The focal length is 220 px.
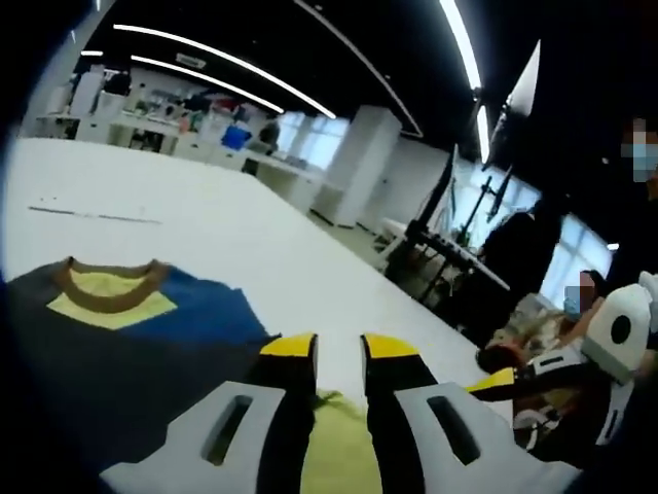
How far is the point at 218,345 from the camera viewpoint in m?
0.15

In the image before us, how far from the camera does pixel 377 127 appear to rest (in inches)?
141.99

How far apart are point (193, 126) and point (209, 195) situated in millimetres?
5187

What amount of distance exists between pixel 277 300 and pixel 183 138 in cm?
213.6

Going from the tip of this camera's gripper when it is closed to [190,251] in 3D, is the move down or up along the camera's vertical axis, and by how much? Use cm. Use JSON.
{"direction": "up", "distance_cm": 3.9}

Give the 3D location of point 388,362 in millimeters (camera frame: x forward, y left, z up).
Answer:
(83, -22, -52)

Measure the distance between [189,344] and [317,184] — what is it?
3039mm

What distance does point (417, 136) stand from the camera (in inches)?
163.82

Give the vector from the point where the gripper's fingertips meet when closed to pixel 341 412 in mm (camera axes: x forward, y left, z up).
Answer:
(21, -6, -94)

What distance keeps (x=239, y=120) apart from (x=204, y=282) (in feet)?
17.36

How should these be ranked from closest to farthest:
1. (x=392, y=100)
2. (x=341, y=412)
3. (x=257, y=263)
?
(x=341, y=412)
(x=257, y=263)
(x=392, y=100)

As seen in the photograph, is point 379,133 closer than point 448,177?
No

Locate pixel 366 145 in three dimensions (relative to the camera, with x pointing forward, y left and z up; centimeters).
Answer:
(372.1, -51.8, 179.2)

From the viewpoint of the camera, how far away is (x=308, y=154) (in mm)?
4854

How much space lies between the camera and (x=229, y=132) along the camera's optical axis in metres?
1.88

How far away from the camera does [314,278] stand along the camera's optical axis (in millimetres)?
355

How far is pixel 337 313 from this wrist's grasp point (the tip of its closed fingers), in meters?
0.17

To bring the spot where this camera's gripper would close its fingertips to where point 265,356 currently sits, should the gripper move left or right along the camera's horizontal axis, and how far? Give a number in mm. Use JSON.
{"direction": "left", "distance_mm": 29}

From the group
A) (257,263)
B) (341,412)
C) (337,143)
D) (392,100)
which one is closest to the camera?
(341,412)

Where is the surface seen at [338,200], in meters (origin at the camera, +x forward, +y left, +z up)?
(3.937, -0.007, 0.782)

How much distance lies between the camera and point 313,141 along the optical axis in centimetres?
483.1

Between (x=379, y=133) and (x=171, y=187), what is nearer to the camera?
(x=171, y=187)

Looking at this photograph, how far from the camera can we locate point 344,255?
525mm

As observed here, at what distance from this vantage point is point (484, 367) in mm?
281

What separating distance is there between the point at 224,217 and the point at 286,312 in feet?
0.86

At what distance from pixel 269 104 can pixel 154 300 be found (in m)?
6.11

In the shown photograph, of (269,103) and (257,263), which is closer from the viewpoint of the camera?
(257,263)
